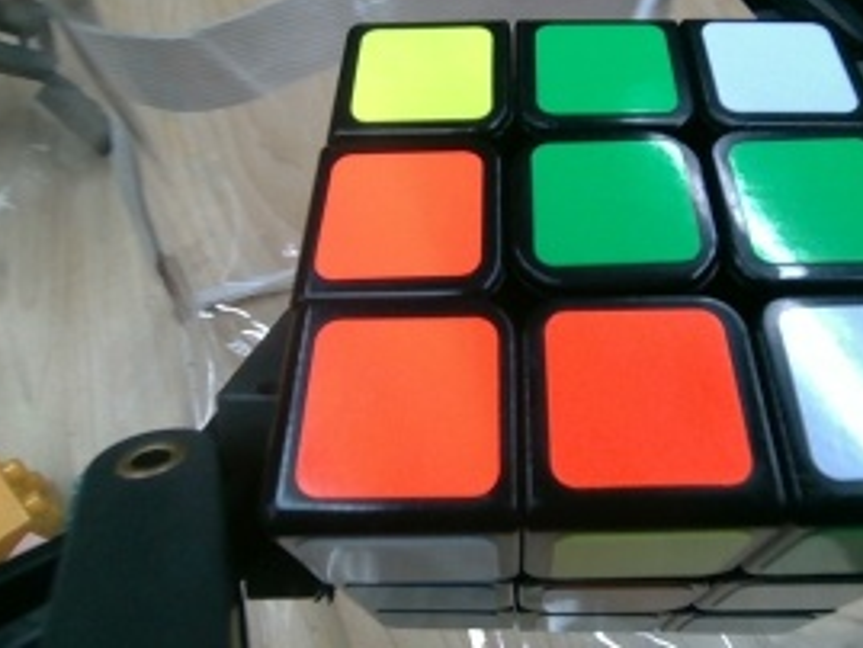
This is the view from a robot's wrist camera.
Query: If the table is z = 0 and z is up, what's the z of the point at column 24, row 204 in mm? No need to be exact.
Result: 0 millimetres.
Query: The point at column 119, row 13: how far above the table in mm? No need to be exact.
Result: 0 millimetres.
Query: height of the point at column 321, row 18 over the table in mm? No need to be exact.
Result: 159 millimetres.
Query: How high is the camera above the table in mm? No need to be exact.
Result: 300 millimetres.
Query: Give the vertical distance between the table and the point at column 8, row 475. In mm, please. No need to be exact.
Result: 28 millimetres.
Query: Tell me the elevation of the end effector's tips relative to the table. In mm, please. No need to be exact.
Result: 204 millimetres.
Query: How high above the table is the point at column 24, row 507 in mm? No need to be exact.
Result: 28 millimetres.
